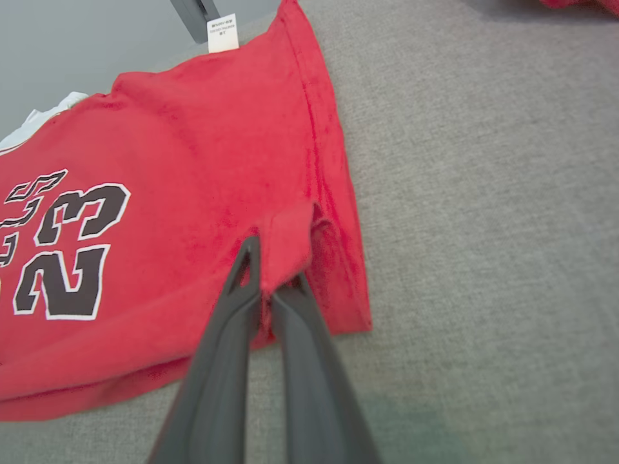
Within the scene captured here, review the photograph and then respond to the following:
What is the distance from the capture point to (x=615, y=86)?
151 mm

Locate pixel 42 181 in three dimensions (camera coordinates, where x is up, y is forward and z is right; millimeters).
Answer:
(42, 230, -219)

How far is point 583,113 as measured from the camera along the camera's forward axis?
0.148 m

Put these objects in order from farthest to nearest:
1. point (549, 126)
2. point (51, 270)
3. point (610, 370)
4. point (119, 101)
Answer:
point (119, 101) > point (51, 270) > point (549, 126) > point (610, 370)

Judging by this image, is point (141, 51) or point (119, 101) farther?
point (141, 51)

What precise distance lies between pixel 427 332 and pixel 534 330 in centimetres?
3.4

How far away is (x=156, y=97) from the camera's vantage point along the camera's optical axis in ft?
0.741

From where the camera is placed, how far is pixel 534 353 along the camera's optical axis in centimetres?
11.2

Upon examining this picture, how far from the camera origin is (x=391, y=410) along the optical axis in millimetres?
112

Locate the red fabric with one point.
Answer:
(283, 239)

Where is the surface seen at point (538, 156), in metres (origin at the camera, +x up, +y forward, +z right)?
(0.032, 0.142, 0.096)

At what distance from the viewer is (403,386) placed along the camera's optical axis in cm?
11.5

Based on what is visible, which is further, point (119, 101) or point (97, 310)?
point (119, 101)

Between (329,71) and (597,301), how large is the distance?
176 millimetres

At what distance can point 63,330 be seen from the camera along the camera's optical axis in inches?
5.97

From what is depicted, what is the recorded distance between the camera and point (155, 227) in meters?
0.169

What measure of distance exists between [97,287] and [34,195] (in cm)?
13.8

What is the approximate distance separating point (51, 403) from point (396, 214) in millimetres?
189
